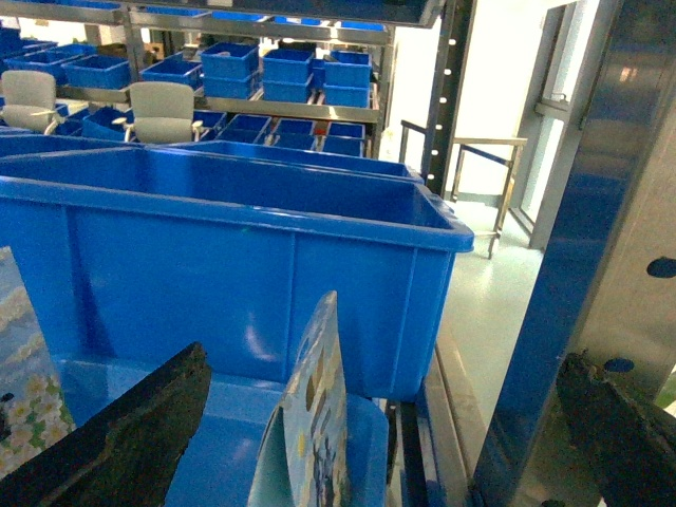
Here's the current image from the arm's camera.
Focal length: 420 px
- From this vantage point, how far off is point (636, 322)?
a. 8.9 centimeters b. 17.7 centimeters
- b.
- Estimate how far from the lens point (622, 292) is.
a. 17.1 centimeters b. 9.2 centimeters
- a.
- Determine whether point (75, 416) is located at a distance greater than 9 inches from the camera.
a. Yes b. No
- a.
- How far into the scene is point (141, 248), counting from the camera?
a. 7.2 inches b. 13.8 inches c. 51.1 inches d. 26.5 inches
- b.
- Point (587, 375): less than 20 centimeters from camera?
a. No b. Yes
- b.
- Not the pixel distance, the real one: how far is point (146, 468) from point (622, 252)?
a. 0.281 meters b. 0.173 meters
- b.
